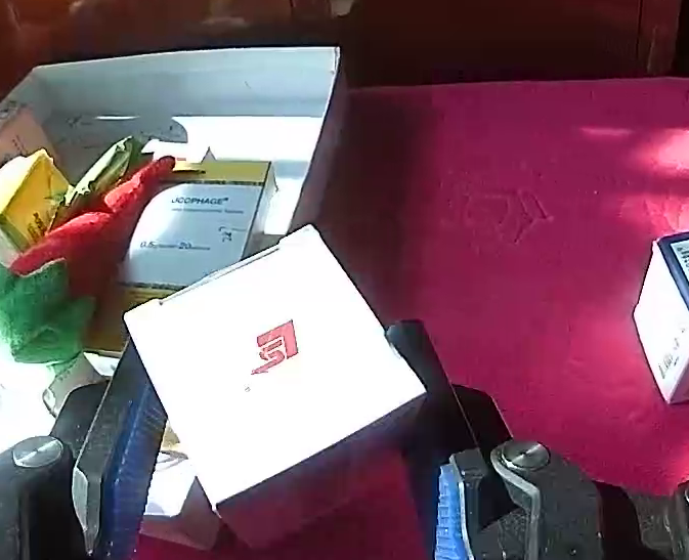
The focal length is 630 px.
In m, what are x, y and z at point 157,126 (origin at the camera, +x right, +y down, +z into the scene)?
(-0.131, -0.107, 0.420)

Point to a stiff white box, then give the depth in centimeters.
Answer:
[275, 377], 8.5 centimeters

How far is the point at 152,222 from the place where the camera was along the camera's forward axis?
0.924ft

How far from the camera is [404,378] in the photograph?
0.284ft

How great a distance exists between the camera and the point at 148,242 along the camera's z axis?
0.274m

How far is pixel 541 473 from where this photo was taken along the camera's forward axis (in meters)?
0.081

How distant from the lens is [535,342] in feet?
0.894

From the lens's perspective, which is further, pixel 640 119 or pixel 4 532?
pixel 640 119

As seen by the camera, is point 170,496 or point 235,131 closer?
point 170,496

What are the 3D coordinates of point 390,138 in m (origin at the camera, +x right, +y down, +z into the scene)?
(0.029, -0.086, 0.381)

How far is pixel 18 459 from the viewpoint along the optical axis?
0.076 meters

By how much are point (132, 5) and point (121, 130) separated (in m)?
0.091

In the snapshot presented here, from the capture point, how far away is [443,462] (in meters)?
0.085

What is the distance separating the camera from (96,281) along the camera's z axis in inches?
9.90

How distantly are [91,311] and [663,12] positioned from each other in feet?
1.228

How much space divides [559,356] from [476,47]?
0.223m

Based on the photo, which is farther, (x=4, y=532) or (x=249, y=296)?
(x=249, y=296)
